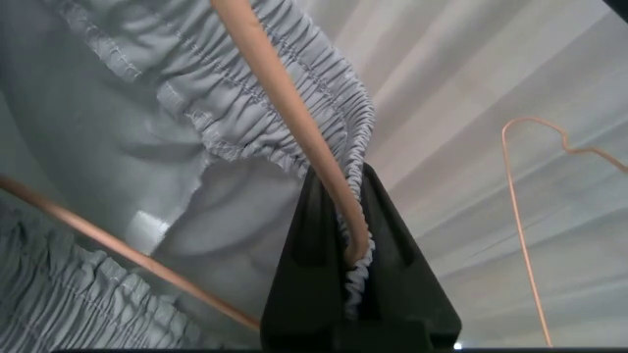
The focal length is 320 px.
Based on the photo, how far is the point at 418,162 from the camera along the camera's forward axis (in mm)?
1138

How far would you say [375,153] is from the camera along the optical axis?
122.3 cm

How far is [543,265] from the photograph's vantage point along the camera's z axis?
97.2cm

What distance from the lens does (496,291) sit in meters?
1.12

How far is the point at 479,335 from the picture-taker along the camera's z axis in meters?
1.22

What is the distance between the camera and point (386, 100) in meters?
1.10
